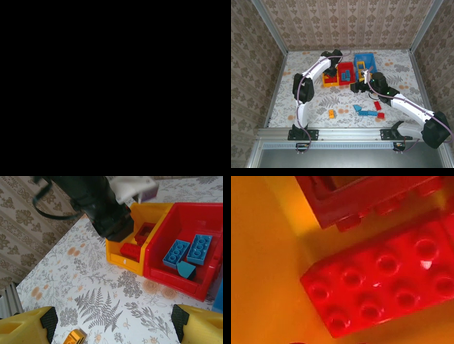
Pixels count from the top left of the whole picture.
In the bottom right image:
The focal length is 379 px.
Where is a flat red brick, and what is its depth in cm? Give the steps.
Position in the image: (387, 286)
Edges: (368, 240), (400, 315)
Span in the image = √((400 - 368)² + (315 - 240)²) = 82 px
True span ≈ 3.3 cm
Depth = focal length · true span / span in the image = 379 · 3.3 / 82 = 15.3 cm
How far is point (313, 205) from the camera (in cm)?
13.7
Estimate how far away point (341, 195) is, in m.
0.13
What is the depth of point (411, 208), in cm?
15.3
